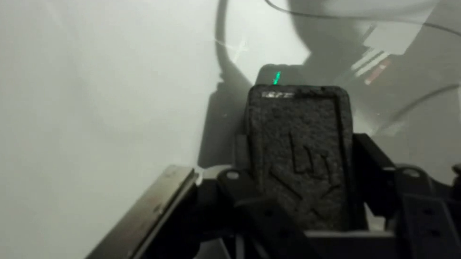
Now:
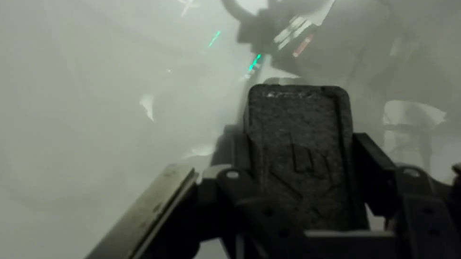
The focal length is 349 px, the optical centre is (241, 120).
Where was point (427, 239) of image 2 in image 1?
on the gripper
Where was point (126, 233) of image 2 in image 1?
on the gripper
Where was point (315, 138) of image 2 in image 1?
moved
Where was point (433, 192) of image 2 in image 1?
on the gripper
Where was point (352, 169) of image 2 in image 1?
on the gripper
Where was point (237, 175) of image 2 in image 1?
on the gripper
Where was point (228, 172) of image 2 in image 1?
on the gripper
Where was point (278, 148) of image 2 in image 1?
moved
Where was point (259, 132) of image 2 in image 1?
moved
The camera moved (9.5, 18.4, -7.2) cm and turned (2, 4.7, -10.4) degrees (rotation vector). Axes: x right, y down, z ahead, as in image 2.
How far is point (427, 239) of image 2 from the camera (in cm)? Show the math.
Match in image 1: it moves with the camera, so can't triangulate
Depth by eye ≈ 8.5 cm
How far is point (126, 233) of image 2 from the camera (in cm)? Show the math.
Match in image 1: it moves with the camera, so can't triangulate
Depth by eye ≈ 9.3 cm
